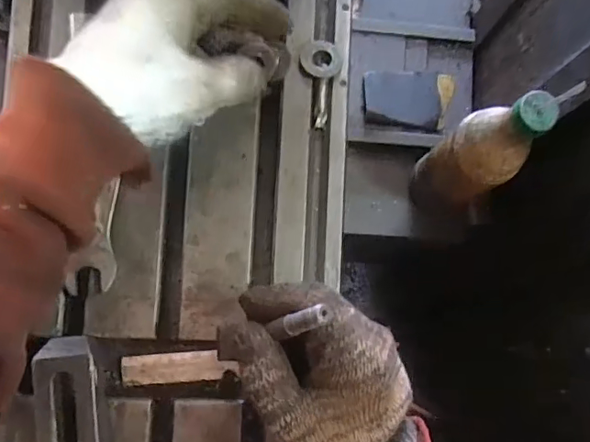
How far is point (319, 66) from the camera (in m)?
0.388
